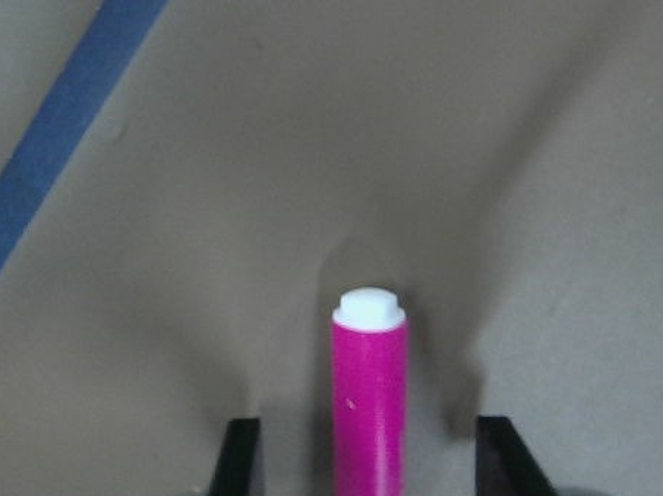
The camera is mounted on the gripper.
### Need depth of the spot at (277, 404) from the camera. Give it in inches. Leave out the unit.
6.4

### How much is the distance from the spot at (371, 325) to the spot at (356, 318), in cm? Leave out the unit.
0.4

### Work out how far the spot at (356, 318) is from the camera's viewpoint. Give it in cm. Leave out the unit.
14.7

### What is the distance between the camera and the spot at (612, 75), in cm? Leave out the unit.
14.1

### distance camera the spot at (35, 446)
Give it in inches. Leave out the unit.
6.5

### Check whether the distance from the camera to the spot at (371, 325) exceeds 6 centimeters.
yep

